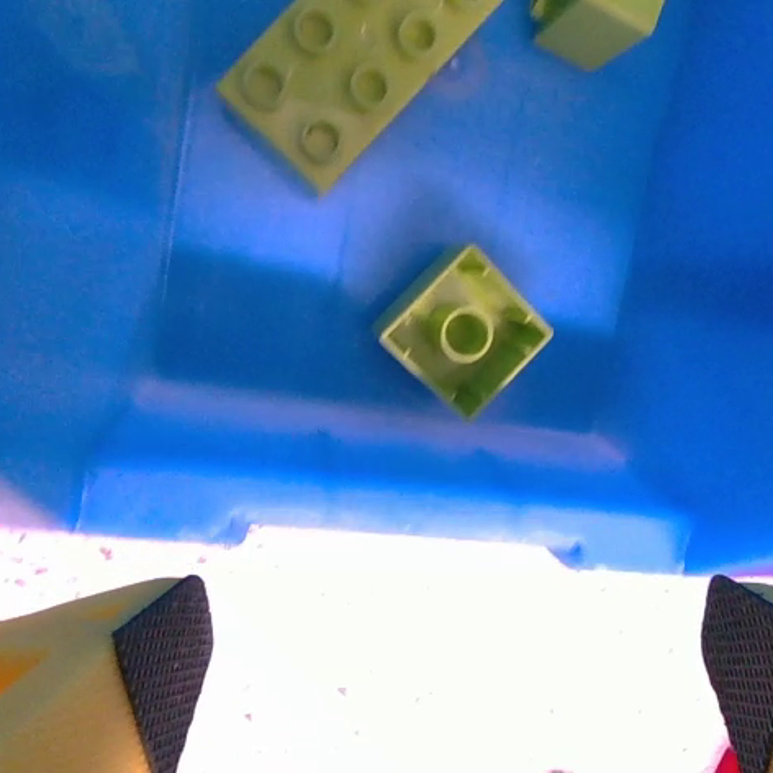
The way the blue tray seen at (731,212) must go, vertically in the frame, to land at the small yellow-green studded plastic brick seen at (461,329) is down.
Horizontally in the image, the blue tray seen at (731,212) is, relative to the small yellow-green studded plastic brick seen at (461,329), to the right.
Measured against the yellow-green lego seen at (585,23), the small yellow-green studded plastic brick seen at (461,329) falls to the left in the image.
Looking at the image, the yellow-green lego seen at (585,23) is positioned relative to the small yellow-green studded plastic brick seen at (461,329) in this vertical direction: up.
